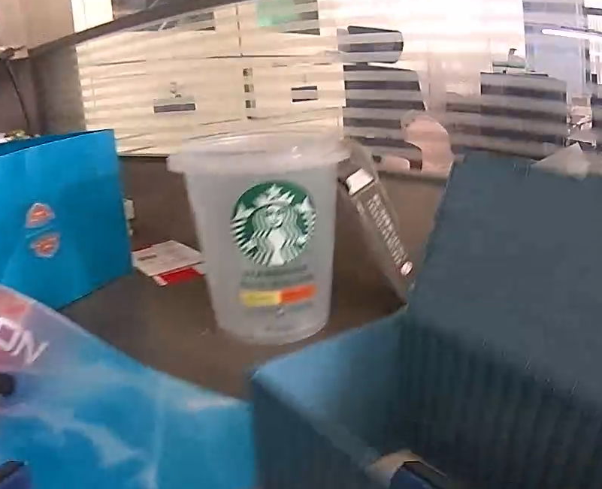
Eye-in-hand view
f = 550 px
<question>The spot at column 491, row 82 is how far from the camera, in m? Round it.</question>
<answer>~0.50 metres.</answer>
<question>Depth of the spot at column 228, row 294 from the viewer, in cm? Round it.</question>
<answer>~51 centimetres.</answer>
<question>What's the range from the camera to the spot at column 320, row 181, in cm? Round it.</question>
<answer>~48 centimetres.</answer>
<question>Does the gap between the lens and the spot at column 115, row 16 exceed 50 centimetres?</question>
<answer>Yes.</answer>
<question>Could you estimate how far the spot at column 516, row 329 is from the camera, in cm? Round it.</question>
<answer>~28 centimetres.</answer>
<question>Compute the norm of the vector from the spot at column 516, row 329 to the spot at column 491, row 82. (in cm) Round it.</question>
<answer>~31 centimetres.</answer>
